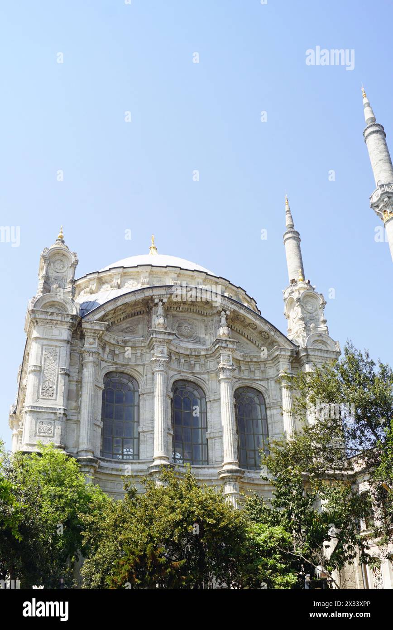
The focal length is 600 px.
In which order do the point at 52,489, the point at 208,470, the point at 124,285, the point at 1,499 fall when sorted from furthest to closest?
the point at 124,285 > the point at 208,470 > the point at 52,489 > the point at 1,499

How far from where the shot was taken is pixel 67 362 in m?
31.1

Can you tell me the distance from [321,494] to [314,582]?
707 cm

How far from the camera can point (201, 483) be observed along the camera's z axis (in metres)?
31.3

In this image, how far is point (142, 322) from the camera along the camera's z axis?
36.1 meters

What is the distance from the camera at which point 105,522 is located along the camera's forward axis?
849 inches

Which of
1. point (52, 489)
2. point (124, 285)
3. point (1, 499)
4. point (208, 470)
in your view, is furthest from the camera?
point (124, 285)

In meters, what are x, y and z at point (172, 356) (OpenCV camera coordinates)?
(-1.39, 2.42, 35.00)

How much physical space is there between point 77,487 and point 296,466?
916 cm

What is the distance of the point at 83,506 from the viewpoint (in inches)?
963

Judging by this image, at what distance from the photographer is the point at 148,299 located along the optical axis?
35.5 m

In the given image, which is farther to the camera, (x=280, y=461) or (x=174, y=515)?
(x=280, y=461)

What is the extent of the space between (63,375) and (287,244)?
71.9ft

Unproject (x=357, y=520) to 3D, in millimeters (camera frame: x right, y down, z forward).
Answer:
(6722, 8570, 24984)

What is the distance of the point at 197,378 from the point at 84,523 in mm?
13127

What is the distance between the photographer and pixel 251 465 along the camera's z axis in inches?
1325

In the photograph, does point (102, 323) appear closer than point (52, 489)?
No

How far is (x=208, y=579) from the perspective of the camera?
21125 millimetres

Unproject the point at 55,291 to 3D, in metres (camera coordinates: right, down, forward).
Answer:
(-7.70, -1.30, 32.75)

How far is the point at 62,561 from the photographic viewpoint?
23.2 m

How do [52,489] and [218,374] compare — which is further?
[218,374]

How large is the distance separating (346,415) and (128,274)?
21253 millimetres

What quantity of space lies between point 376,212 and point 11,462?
27368 millimetres
